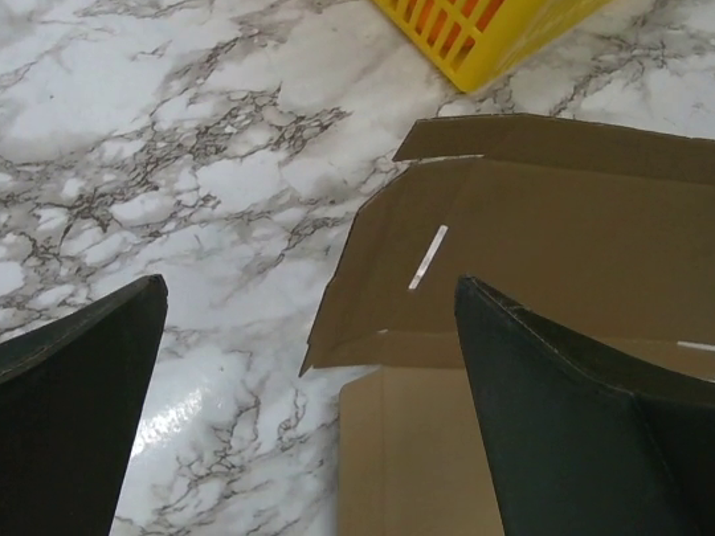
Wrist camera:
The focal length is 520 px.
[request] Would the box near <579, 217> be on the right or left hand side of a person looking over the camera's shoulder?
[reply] Right.
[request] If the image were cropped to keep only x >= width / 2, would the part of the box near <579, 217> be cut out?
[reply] No.
